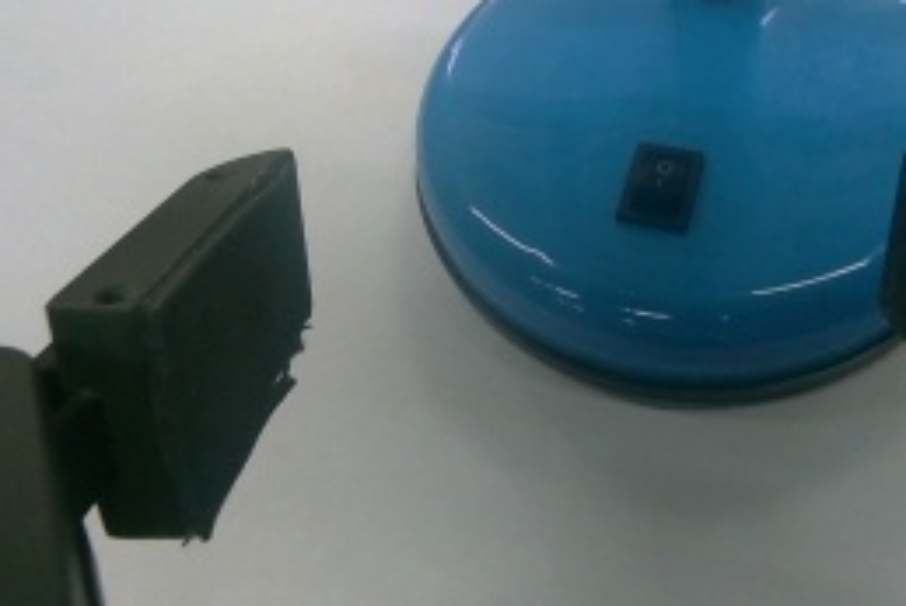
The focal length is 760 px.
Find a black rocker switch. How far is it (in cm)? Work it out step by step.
Pixel: (659, 187)
Opposite edges: (627, 180), (695, 194)
Apparent size = √((695 - 627)² + (194 - 180)²) = 69 px
Actual size ≈ 1.5 cm
Depth = focal length × actual size / apparent size = 760 × 1.5 / 69 = 16.5 cm
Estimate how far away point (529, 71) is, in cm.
19.2
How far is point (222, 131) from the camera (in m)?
0.225
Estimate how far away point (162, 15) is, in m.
0.262
